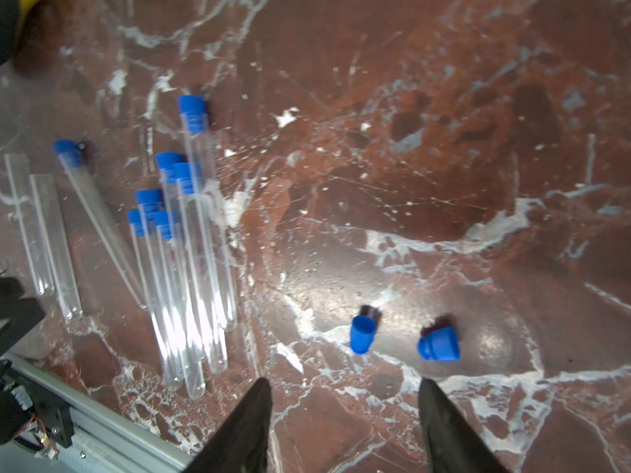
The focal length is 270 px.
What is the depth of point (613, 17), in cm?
10.6
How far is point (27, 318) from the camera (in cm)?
17.7
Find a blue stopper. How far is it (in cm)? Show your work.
Pixel: (439, 343)
Endpoints: (418, 344), (458, 344)
Size in the image = 458 − 418 = 40 px
Actual size ≈ 2.1 cm
Depth = focal length × actual size ÷ size in the image = 270 × 2.1 ÷ 40 = 14.2 cm
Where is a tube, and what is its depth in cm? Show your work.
Pixel: (42, 181)
Endpoints: (40, 174), (72, 318)
Size in the image = √((72 − 40)² + (318 − 174)²) = 148 px
Actual size ≈ 15.3 cm
Depth = focal length × actual size ÷ size in the image = 270 × 15.3 ÷ 148 = 27.9 cm
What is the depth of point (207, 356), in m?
0.230
